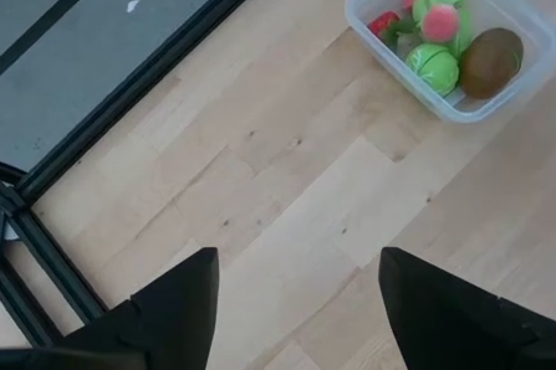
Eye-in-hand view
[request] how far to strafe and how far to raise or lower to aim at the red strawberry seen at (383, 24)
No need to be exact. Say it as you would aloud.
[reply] One hundred six millimetres to the right, eighty-three millimetres up
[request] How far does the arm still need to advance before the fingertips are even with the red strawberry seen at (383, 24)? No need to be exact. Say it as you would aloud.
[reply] Three hundred thirty-seven millimetres
